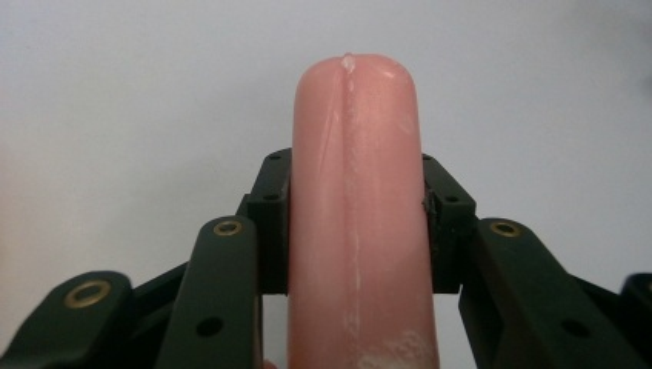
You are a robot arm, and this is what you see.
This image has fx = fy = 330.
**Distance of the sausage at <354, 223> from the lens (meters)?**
0.074 meters

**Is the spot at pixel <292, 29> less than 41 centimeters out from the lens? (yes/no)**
yes

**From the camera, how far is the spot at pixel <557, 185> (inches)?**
8.2 inches

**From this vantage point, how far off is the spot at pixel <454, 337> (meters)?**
0.167 meters

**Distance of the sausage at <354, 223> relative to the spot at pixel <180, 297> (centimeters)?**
3.7 centimeters

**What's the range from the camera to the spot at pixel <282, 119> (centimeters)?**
20.4 centimeters

